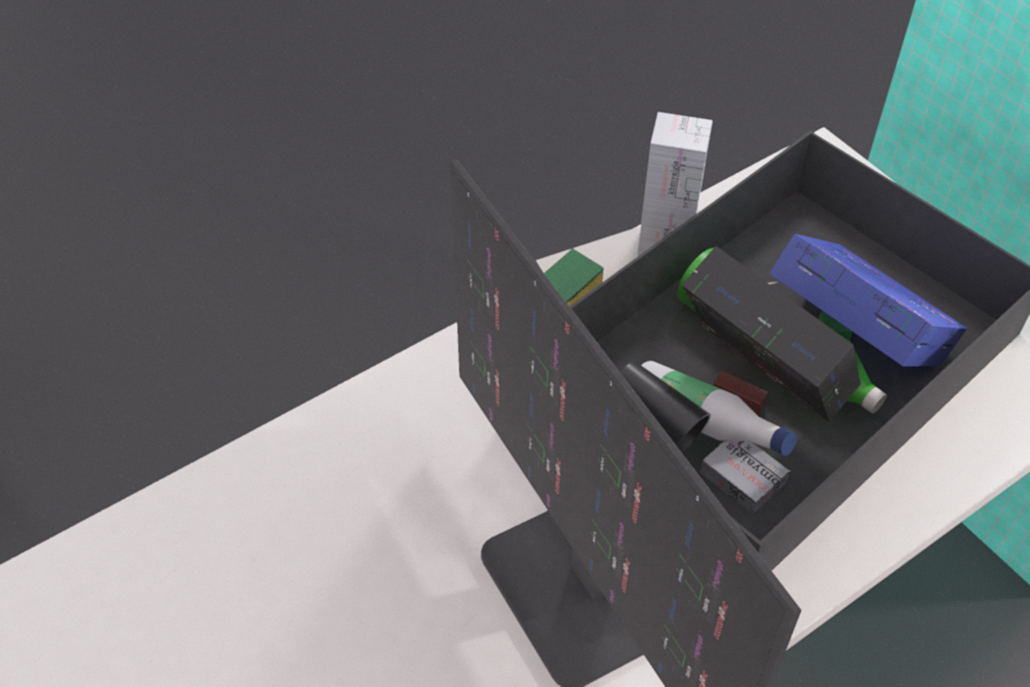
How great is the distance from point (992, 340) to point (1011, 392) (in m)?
0.09

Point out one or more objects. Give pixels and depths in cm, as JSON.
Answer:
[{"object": "block", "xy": [743, 391], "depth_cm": 167.3}]

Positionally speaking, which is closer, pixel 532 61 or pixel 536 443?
pixel 536 443

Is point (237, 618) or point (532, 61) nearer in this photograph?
point (237, 618)

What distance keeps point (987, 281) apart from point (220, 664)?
114.1 cm

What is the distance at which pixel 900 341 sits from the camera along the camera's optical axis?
1.60 meters

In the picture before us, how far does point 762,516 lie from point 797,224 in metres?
0.53

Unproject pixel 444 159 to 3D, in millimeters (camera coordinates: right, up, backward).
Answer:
(-176, 460, -3168)

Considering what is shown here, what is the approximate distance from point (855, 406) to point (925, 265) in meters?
0.28

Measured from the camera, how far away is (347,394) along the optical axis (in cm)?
170.7

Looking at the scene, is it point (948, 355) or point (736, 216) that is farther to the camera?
point (736, 216)

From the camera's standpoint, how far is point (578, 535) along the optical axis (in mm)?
1430

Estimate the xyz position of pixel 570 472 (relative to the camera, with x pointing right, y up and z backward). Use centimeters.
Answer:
(6.0, -14.0, -137.1)

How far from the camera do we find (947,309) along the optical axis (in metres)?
1.81

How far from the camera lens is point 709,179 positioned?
3129 millimetres

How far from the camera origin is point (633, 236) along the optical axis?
6.231 feet

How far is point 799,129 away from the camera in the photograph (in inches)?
128.02

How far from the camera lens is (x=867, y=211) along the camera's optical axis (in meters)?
1.87
